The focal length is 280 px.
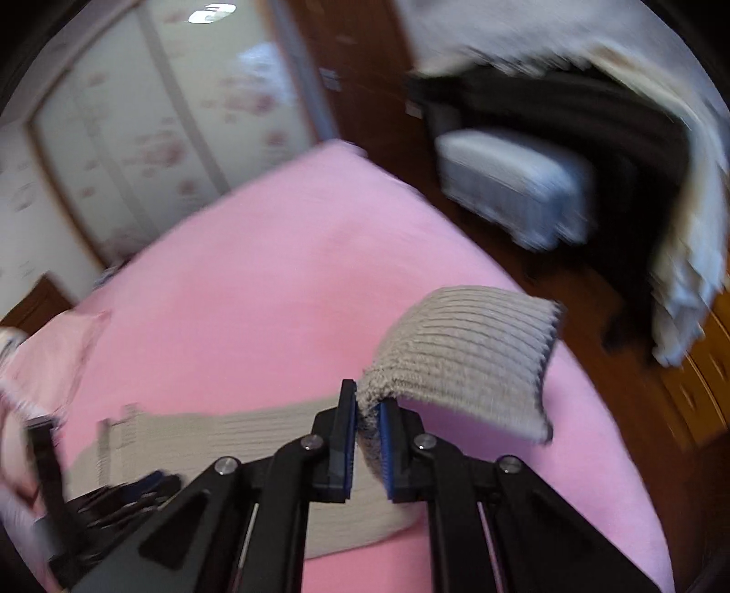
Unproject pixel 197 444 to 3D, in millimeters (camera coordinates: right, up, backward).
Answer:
(-198, -158, -262)

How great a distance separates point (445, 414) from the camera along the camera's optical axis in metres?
0.225

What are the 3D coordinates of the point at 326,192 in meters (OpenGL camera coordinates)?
(-0.092, 0.298, -0.643)

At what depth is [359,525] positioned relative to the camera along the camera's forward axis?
0.172 meters

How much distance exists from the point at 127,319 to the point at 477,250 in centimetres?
91.2

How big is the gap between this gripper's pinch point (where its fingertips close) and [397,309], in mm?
199

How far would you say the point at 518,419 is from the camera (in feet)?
0.324

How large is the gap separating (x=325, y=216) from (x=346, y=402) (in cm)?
50.4

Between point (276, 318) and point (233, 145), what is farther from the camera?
point (233, 145)

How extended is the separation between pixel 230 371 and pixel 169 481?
0.576 feet

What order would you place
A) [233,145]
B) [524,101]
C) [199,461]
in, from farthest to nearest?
[233,145] > [524,101] > [199,461]

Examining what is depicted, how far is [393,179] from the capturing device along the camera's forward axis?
572 millimetres

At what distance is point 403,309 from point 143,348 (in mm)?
565

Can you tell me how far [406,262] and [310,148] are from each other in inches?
64.81

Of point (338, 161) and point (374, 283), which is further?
point (338, 161)

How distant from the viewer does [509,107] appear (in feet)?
2.213

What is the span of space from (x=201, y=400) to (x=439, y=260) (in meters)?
0.372

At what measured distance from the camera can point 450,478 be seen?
6.2 cm

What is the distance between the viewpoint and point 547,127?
0.592 metres

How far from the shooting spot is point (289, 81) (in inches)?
49.93

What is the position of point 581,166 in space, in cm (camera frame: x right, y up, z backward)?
(68.8, 46.2, -58.6)

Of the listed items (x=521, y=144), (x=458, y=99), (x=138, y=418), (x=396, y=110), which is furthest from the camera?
(x=396, y=110)

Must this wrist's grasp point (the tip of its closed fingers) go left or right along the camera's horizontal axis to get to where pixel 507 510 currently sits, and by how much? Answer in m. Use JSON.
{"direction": "right", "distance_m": 0.035}

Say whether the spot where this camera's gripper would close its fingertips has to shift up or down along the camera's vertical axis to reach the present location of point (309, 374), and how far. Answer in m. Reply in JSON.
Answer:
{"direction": "down", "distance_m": 0.032}

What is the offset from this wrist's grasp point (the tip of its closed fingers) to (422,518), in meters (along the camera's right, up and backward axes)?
(0.045, -0.124, -0.041)

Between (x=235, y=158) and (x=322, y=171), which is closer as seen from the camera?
(x=322, y=171)

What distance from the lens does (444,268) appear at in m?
0.341
